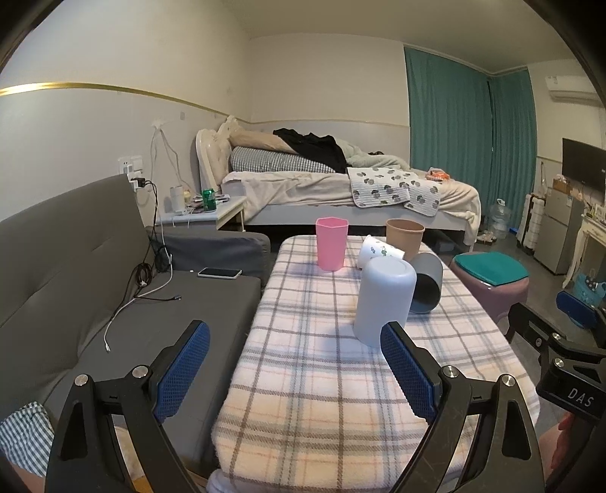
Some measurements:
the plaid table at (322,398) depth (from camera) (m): 0.211
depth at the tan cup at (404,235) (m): 0.429
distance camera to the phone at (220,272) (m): 0.865
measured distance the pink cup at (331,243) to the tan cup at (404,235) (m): 0.151
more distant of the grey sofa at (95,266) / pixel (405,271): grey sofa at (95,266)
